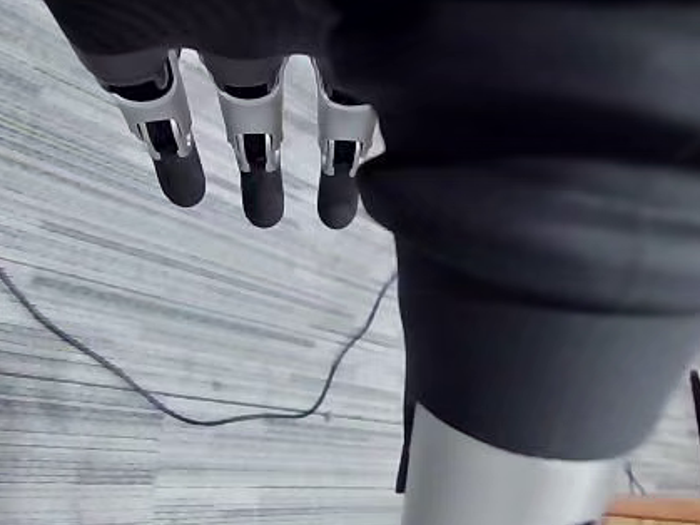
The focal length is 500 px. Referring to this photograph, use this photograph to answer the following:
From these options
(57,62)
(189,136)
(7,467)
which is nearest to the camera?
(189,136)

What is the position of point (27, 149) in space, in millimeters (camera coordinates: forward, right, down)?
(642, -402, -139)

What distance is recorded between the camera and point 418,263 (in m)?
0.061

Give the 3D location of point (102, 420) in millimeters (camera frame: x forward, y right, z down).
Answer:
(627, -310, 198)

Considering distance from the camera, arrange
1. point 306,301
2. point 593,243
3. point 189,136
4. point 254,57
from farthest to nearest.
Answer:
point 306,301
point 189,136
point 254,57
point 593,243

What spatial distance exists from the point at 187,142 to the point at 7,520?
588mm

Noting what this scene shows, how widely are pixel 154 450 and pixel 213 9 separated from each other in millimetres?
689

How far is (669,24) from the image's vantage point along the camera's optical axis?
0.042 m

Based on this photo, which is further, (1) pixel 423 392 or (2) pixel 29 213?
(2) pixel 29 213

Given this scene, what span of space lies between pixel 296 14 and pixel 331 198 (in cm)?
11.3

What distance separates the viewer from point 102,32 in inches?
3.67

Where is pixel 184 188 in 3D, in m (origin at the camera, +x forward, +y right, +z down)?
(0.191, -0.062, -0.028)

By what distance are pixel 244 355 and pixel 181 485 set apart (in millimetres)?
200

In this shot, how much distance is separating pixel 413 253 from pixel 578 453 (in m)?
0.032

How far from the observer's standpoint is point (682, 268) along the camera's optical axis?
0.167ft

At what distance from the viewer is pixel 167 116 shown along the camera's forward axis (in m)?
0.149

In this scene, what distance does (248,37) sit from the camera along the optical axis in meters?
0.086

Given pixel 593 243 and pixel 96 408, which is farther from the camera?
pixel 96 408

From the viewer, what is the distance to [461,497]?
0.068 m

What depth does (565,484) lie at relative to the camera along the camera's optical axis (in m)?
0.062

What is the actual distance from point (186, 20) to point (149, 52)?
2.4 cm

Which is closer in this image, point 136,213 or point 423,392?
point 423,392

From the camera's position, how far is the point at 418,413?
0.234ft
